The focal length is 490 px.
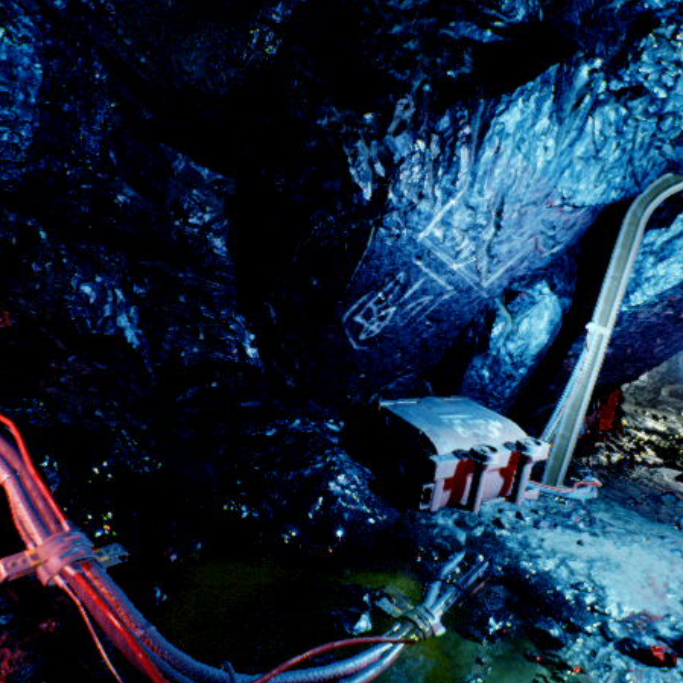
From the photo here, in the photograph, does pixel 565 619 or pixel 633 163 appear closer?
pixel 565 619

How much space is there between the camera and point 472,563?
3.66 m

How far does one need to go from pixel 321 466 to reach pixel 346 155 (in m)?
2.61

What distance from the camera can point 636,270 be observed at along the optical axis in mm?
5222

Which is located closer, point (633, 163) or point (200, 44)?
point (200, 44)

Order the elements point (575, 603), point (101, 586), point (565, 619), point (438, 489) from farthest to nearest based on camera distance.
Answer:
point (438, 489) → point (575, 603) → point (565, 619) → point (101, 586)

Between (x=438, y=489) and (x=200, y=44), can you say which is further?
(x=438, y=489)

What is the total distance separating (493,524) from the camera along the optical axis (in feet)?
13.9

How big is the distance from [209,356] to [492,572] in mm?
3349

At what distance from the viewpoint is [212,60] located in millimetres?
3643

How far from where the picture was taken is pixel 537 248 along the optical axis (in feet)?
17.3

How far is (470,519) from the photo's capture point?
4296mm

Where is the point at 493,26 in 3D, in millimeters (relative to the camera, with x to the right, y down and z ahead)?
(1221, -2505, 3759)

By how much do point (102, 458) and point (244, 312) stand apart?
7.05 ft

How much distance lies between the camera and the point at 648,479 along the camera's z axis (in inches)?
277

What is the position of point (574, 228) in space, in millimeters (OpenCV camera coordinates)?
(2586, -1244, 5162)

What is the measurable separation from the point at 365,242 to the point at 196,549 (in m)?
2.85

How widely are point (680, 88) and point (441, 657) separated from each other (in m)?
4.55

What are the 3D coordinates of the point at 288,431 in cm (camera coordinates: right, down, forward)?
(-50, 87, 480)

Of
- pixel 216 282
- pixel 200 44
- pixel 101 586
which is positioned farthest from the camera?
pixel 216 282

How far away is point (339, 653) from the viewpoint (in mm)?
2532

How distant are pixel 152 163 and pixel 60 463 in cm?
254

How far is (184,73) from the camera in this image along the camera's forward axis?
144 inches
